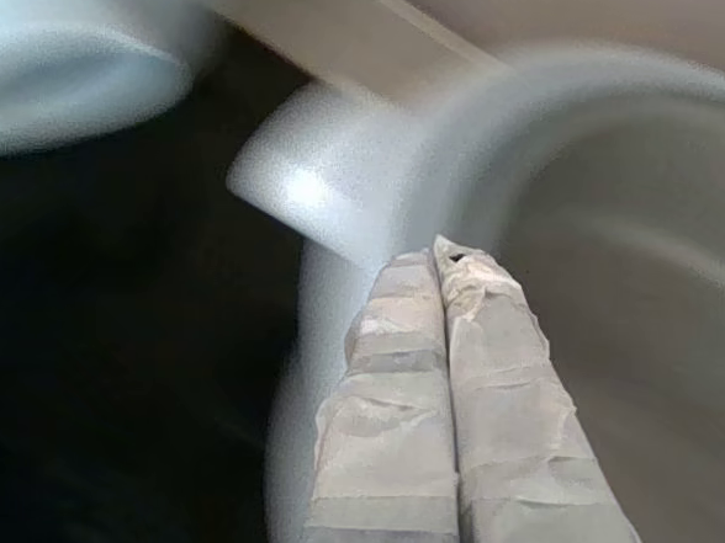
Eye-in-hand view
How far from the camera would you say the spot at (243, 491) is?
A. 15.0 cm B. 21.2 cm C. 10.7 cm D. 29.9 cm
D. 29.9 cm
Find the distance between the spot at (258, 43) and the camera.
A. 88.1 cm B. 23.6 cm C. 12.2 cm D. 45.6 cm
D. 45.6 cm
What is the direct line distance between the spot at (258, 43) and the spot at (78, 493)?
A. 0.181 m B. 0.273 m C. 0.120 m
B. 0.273 m
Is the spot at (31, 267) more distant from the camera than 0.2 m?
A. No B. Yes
B. Yes
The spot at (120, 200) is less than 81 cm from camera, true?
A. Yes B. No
A. Yes
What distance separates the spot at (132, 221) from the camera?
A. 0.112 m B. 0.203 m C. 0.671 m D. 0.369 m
D. 0.369 m
